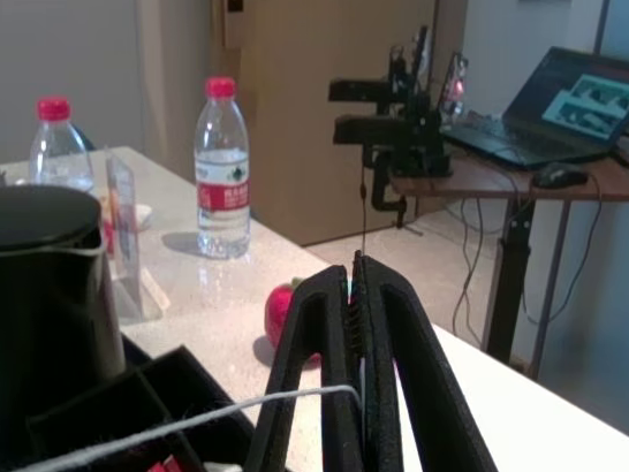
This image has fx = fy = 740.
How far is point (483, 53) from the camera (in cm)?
339.6
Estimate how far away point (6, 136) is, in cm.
220.7
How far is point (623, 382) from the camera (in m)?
1.761
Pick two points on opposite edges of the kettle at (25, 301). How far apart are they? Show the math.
True span ≈ 17.2 cm
Edges: (2, 187), (47, 410)
Span in pixels = sqrt((47 - 2)^2 + (410 - 187)^2) = 227 px
